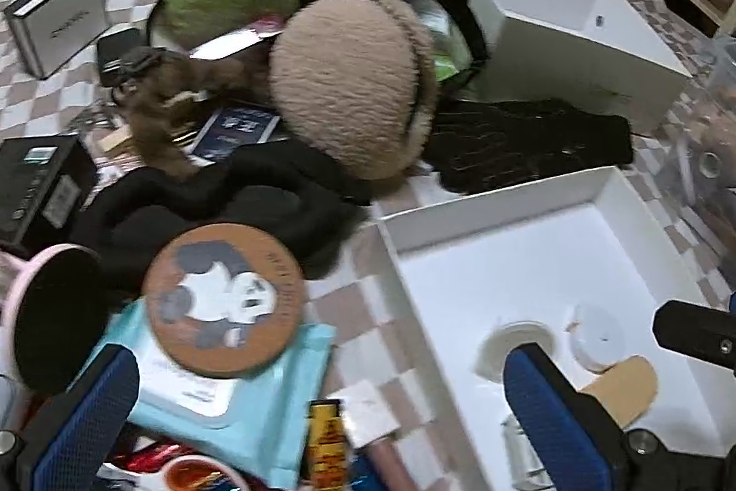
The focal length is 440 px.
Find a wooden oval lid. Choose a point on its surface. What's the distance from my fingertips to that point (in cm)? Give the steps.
Where the fingertips would meet: at (316, 337), depth: about 13.1 cm
Wooden oval lid: at (224, 292), depth: about 25.3 cm
Forward = object depth - fingertip depth = 25.3 - 13.1 = 12.2 cm
Right of the fingertips: about -5.5 cm
Down from the fingertips: about 0.6 cm
Distance = sqrt(forward^2 + right^2 + down^2) = sqrt(12.2^2 + (-5.5)^2 + 0.6^2) = 13.4 cm
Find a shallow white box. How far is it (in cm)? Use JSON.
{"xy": [562, 34], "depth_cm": 36.4}
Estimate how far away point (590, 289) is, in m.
0.327
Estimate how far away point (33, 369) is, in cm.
20.0
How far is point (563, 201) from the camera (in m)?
0.368
